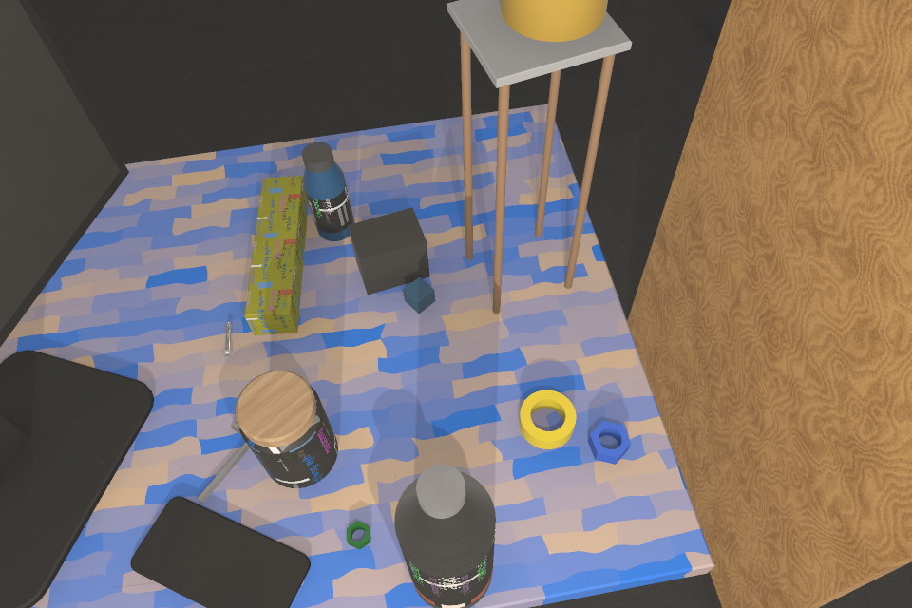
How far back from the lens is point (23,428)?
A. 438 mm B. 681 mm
B.
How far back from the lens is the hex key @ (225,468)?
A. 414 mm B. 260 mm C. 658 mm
C.
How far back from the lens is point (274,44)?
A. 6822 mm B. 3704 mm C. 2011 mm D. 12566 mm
C.
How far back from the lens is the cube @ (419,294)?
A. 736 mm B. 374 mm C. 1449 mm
A.
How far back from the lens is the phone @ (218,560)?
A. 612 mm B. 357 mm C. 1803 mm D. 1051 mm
A.
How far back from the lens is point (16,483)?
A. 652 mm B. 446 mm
A.
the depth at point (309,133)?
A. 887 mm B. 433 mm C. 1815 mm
C.
